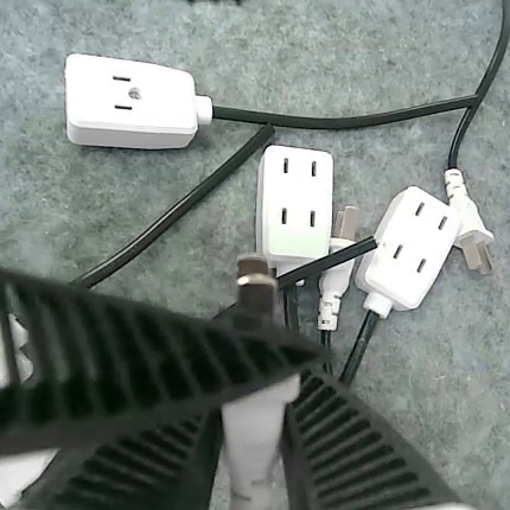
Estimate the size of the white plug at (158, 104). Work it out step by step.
Actual span ≈ 5.7 cm
Edge pixels: (65, 98), (211, 108)
Span in the image = √((211 - 65)² + (108 - 98)²) = 146 px
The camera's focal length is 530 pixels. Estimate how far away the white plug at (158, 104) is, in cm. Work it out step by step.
Distance from the camera = focal length × actual span / span in the image = 530 × 5.7 / 146 = 20.7 cm
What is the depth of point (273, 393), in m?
0.100
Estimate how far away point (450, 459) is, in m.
0.231
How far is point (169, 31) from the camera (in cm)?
24.4
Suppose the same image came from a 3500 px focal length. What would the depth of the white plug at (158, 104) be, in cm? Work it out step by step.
Distance from the camera = focal length × actual span / span in the image = 3500 × 5.7 / 146 = 136.6 cm
